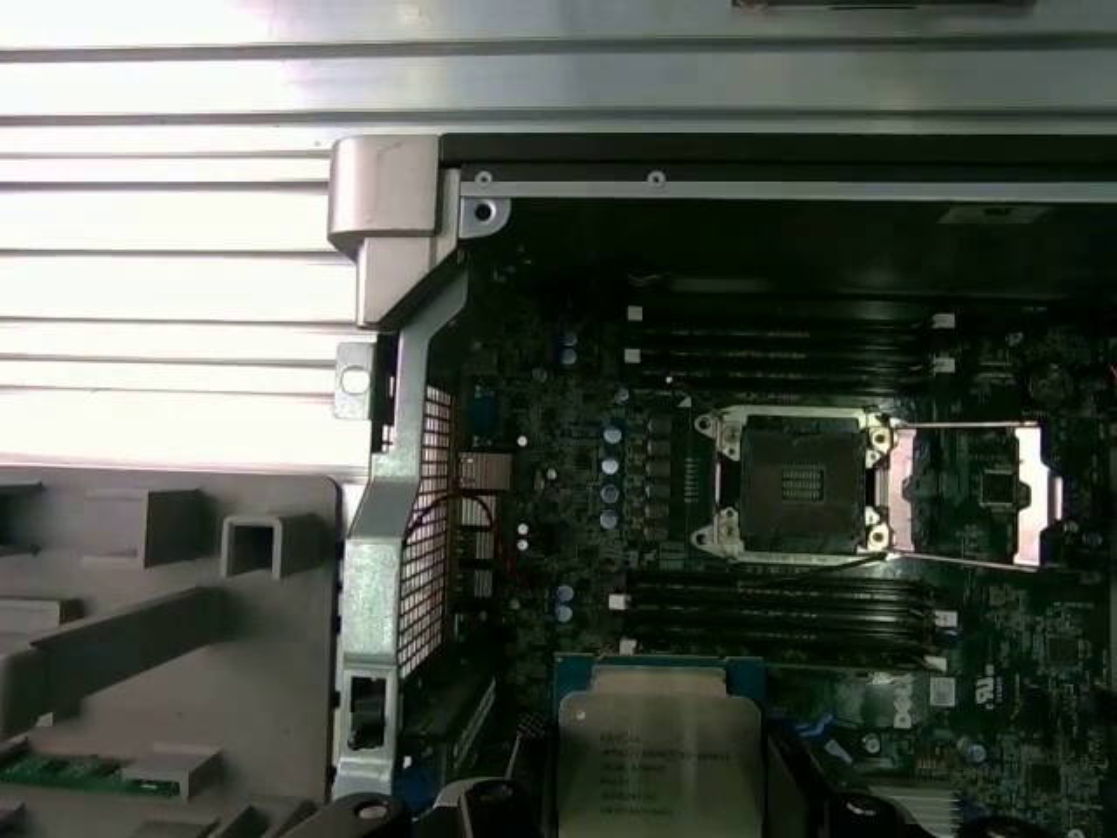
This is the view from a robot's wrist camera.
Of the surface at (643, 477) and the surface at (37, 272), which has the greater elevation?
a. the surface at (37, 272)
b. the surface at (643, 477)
b.
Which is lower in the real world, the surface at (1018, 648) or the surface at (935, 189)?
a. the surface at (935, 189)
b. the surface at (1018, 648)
b.
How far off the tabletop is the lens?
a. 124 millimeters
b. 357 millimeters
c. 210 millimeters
b.
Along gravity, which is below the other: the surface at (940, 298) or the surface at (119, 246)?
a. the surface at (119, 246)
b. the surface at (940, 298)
a.
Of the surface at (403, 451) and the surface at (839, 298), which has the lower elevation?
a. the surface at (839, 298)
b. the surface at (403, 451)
a.
